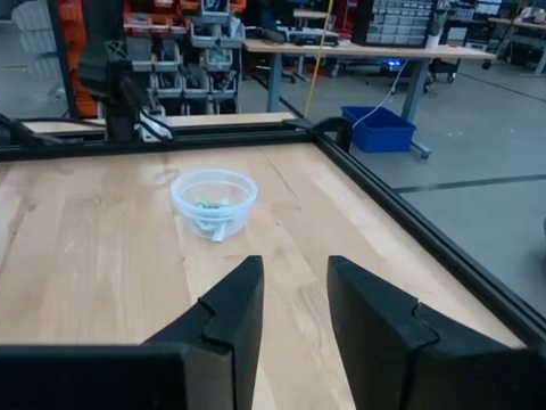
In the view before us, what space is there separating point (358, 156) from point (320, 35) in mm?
935

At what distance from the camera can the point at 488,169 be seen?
2.910m

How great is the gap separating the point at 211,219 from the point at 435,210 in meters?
2.148

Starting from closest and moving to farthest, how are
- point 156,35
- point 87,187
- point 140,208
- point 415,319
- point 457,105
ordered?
point 415,319
point 140,208
point 87,187
point 156,35
point 457,105

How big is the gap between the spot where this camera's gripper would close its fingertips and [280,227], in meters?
0.379

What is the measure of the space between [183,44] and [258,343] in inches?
95.17

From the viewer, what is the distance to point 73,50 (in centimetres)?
230.0

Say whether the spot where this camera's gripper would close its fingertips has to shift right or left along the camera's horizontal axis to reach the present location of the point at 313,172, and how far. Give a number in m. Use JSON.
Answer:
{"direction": "right", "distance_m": 0.062}

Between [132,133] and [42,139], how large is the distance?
0.141 m

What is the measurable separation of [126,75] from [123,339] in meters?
0.426

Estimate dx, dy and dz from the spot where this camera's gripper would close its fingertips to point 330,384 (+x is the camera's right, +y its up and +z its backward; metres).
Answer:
(0.041, -0.129, -0.194)

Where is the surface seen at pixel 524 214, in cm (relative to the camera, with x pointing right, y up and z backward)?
(157.5, -6.1, -235.5)

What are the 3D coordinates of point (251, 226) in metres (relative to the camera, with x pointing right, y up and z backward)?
(-0.028, -0.028, -0.485)

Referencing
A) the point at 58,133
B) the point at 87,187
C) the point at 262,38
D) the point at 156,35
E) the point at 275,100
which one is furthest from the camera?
the point at 275,100

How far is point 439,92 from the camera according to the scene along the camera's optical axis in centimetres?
485.8

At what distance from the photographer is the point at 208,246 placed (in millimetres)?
441

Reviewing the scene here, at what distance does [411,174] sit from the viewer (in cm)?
269.4

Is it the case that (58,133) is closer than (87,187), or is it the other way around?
(87,187)

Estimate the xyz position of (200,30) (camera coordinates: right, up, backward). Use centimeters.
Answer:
(-43.0, 103.1, -215.9)

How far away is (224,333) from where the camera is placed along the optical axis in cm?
6.1

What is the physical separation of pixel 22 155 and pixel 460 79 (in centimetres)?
624.1

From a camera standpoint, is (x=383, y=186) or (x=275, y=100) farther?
(x=275, y=100)

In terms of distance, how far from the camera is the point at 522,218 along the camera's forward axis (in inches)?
90.98

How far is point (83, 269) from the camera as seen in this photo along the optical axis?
38.7cm

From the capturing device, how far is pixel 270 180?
598 millimetres

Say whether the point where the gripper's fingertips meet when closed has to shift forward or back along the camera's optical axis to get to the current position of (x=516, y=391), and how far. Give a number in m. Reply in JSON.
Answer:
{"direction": "back", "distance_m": 0.070}

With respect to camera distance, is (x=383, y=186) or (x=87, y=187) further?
(x=383, y=186)
